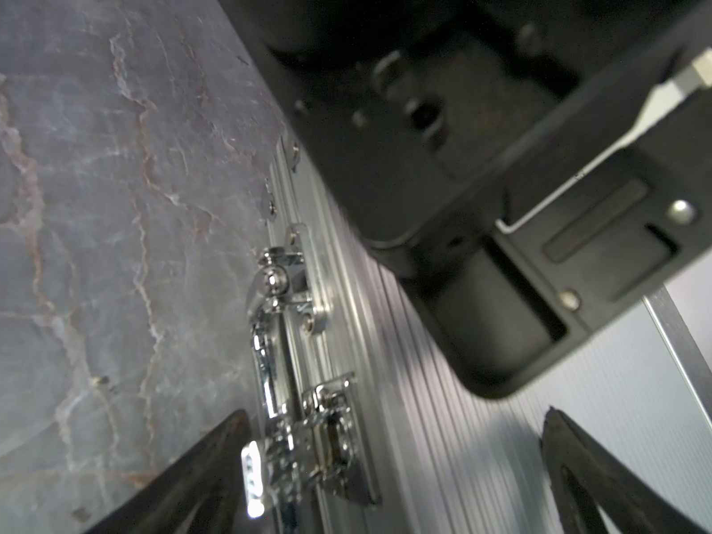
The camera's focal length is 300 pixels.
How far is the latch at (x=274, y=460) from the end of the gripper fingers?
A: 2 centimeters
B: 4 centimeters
B
